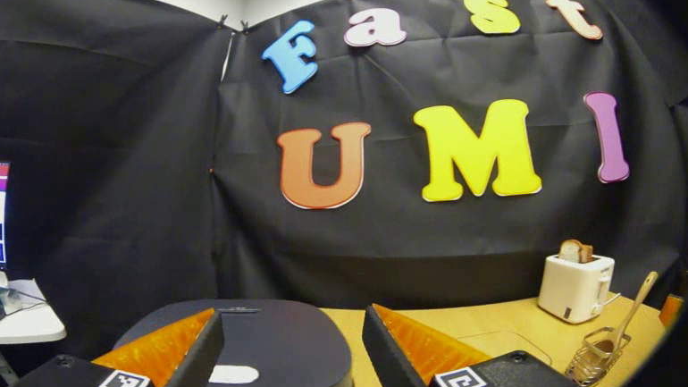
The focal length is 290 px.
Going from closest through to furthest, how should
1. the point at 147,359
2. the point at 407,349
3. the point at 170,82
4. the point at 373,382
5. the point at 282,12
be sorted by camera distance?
the point at 147,359 → the point at 407,349 → the point at 373,382 → the point at 170,82 → the point at 282,12

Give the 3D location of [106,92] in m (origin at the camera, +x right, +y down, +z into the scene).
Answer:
(-0.723, -0.370, 0.602)

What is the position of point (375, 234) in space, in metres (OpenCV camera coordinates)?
(0.085, 0.122, 0.738)

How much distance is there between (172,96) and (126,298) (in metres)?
0.81

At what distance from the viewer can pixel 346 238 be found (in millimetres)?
760

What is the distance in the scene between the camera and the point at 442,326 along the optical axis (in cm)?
57.0

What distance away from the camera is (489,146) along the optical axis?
644 millimetres

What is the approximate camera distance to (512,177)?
0.62m

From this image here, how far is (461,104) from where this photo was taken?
67.5 cm

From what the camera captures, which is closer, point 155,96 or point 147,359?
point 147,359

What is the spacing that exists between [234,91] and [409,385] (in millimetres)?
1124

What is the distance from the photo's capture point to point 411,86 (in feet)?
2.43

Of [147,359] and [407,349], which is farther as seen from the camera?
[407,349]

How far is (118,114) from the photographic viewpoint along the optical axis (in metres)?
0.65

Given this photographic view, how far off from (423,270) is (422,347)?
634 mm

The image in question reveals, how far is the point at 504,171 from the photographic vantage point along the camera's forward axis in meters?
0.63

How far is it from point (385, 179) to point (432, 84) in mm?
332

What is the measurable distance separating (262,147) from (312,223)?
34.9cm

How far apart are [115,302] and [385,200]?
907 millimetres

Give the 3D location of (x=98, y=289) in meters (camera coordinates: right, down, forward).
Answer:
(-0.742, 0.347, 0.586)

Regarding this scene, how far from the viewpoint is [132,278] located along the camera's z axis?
674 millimetres

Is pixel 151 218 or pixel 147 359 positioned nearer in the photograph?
pixel 147 359

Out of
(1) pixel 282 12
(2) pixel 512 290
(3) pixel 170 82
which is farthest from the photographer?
(1) pixel 282 12
